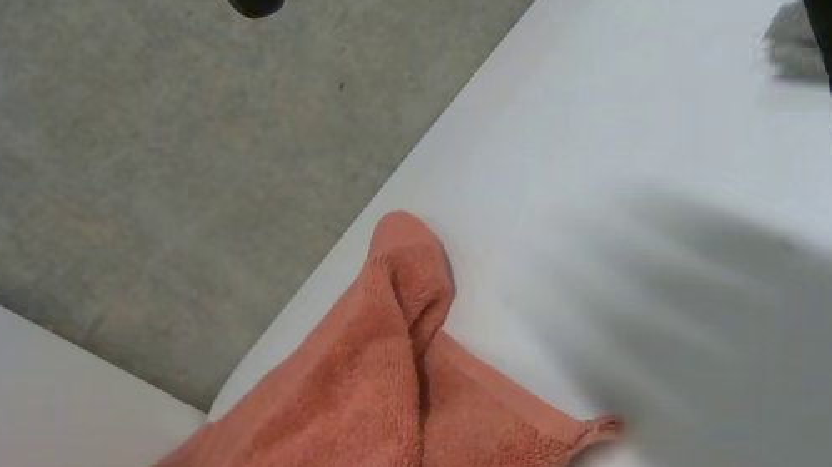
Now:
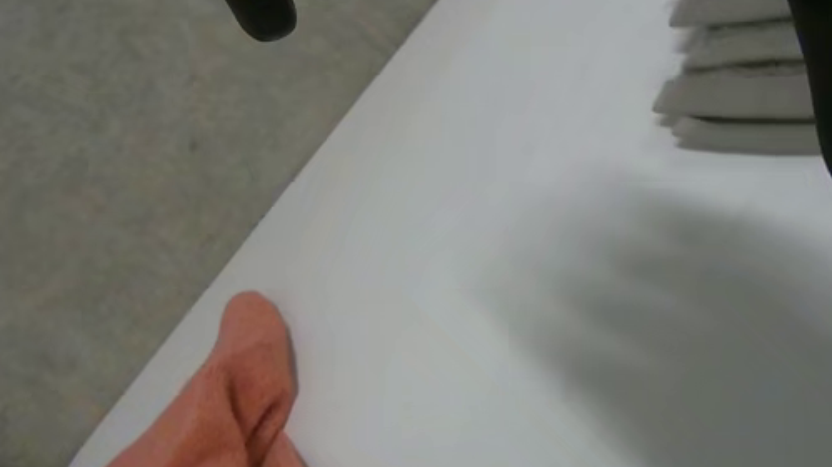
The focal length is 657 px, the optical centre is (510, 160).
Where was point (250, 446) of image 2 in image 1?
[413, 335]
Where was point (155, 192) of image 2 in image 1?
[306, 129]
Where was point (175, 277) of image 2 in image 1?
[321, 214]
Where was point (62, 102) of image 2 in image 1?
[228, 38]
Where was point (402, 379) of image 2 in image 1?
[575, 266]
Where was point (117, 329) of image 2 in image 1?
[267, 260]
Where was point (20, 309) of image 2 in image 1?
[186, 233]
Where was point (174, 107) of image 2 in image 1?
[325, 46]
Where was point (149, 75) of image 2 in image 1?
[304, 15]
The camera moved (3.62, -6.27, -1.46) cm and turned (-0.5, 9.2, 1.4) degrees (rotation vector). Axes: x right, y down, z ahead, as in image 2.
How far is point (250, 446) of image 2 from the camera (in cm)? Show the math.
Same point in image 1: (413, 335)
Lens distortion: small
Without the rotation = (413, 335) rotated by (0.5, -9.2, -1.4) degrees = (306, 339)
Disparity in y = 339 − 446 = -107 px
Pixels from centre = 339 − 160 = 179 px
Depth = (focal length × move down − pixels from centre × move ahead) ÷ disparity = (657 × (-6.27) − 179 × (-1.46)) ÷ (-107) = (-4119.39 − (-261.34)) ÷ (-107) = -3858.05 ÷ (-107) = 36.1 cm
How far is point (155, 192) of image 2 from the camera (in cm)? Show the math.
Same point in image 1: (306, 129)
Lens distortion: small
Without the rotation = (306, 129) rotated by (0.5, -9.2, -1.4) degrees = (182, 128)
Disparity in y = 128 − 192 = -64 px
Pixels from centre = 128 − 160 = -32 px
Depth = (focal length × move down − pixels from centre × move ahead) ÷ disparity = (657 × (-6.27) − (-32) × (-1.46)) ÷ (-64) = (-4119.39 − 46.72) ÷ (-64) = -4166.11 ÷ (-64) = 65.1 cm
